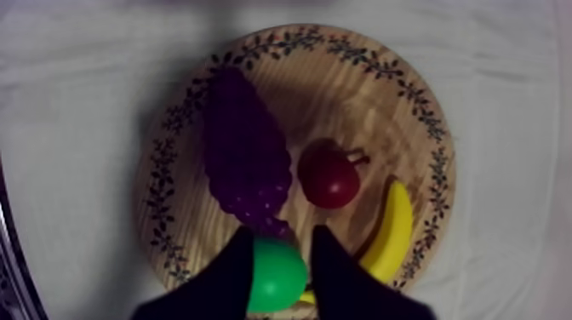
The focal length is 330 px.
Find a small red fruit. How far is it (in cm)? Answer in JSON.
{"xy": [328, 175], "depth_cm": 25.3}
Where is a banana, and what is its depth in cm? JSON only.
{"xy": [382, 259], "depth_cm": 28.6}
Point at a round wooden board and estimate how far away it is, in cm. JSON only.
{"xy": [342, 91], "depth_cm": 28.4}
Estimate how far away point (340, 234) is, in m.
0.31
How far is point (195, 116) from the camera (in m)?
0.25
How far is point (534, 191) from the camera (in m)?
0.37
